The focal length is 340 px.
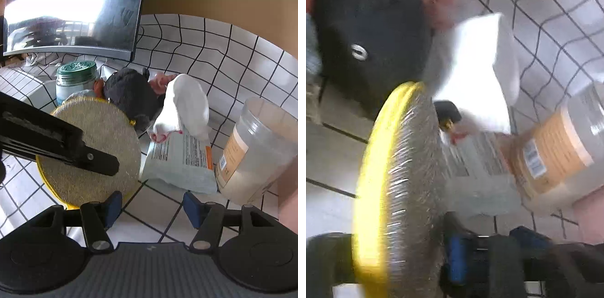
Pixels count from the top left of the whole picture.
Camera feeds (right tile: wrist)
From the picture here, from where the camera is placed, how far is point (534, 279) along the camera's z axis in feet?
0.290

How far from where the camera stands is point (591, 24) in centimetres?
33.6

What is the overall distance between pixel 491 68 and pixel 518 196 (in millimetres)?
115

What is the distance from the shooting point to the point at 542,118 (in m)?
0.387

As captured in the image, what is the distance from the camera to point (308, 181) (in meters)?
0.160

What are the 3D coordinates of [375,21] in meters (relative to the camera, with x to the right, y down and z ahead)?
(-0.039, -0.064, 0.156)

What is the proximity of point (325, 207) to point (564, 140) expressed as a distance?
16.8 cm

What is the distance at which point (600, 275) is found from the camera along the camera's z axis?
0.077 m

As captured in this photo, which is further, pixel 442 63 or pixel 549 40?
pixel 549 40

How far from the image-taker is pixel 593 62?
1.295 feet

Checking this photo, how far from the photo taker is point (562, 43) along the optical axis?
35.9 cm

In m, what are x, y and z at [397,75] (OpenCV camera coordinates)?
(-0.030, -0.038, 0.170)

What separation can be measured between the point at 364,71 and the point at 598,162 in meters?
0.174

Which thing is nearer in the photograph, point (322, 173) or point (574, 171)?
point (322, 173)

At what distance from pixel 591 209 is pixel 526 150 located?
0.408 ft

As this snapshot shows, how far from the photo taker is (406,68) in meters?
0.171

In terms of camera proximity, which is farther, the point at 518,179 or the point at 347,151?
the point at 518,179
